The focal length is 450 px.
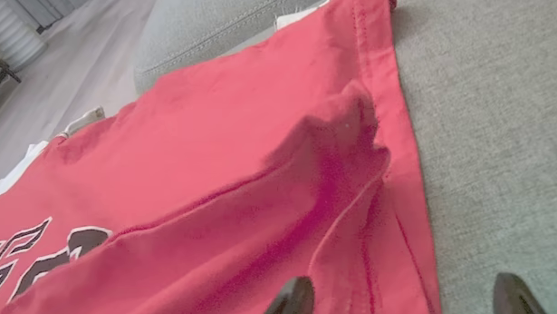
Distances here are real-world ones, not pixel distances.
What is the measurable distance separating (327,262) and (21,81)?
3344mm

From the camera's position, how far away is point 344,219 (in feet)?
0.412

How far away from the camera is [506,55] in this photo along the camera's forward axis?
17.0 centimetres

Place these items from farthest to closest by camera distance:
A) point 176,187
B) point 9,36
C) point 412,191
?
point 9,36
point 176,187
point 412,191

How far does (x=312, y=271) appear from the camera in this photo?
0.113m

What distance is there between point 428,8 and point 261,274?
0.165m

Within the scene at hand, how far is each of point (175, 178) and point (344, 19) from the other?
0.360 ft

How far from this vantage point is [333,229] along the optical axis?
0.399 feet

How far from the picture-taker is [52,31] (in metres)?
3.815

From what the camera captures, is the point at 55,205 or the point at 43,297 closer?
the point at 43,297

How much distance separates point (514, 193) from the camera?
0.406ft

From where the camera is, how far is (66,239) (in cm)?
24.9

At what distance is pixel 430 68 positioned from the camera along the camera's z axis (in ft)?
0.625

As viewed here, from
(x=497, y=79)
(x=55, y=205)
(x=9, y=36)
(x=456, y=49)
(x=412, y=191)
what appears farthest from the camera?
(x=9, y=36)

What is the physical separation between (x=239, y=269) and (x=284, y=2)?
45.2 centimetres

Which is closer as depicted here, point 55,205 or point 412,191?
point 412,191

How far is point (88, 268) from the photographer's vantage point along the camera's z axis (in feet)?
0.565

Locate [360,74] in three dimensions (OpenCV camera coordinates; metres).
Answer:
(0.037, -0.037, 0.210)

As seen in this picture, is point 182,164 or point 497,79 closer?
point 497,79

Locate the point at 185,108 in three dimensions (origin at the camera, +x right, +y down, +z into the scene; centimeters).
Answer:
(-5.1, -2.6, 28.7)

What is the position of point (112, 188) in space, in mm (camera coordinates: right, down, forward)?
(-85, 18, 265)

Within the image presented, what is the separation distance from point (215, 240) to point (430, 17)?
0.504ft

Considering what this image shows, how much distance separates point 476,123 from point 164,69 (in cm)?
50.3
